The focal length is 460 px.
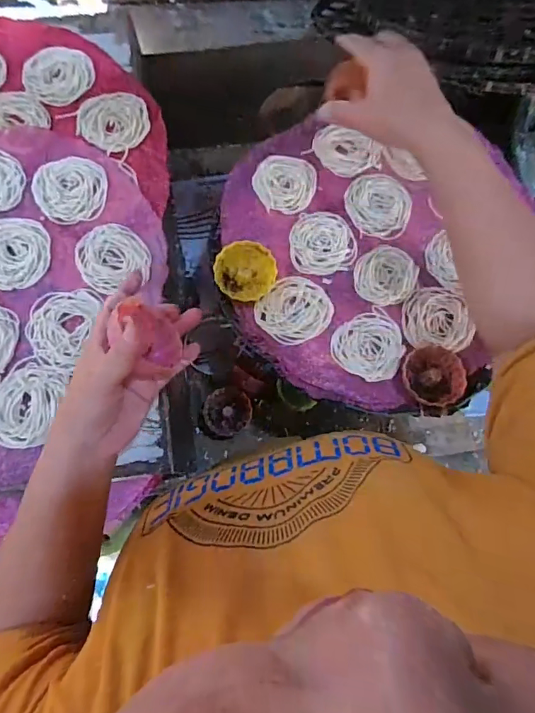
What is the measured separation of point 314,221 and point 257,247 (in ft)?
0.26

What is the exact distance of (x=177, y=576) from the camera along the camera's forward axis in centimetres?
28.9

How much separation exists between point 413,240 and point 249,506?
340 mm

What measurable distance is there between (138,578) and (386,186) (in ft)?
1.48

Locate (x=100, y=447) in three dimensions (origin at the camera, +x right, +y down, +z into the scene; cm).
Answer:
(-12.0, 6.6, 33.3)

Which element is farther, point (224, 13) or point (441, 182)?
point (224, 13)

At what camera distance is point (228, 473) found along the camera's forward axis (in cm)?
38.3

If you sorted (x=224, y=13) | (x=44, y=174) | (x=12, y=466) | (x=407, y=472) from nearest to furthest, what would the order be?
(x=407, y=472) < (x=12, y=466) < (x=44, y=174) < (x=224, y=13)

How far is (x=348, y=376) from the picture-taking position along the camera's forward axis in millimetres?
462

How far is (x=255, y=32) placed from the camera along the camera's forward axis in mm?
708

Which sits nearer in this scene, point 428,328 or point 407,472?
point 407,472

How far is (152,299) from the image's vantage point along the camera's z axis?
0.45 metres

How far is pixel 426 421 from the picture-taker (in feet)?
2.22

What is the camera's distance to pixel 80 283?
0.44 meters

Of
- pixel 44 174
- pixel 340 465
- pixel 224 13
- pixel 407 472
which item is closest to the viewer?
pixel 407 472

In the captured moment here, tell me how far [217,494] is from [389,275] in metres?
0.29

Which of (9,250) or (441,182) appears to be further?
(9,250)

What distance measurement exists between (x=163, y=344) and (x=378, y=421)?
39.3 cm

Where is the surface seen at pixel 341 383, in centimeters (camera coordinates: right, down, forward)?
(7.4, 2.6, 45.8)

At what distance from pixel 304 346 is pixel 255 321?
57 millimetres

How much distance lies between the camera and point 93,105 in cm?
49.6

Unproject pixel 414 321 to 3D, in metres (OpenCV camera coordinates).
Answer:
(0.153, -0.037, 0.481)

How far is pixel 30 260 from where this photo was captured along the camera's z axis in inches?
17.33
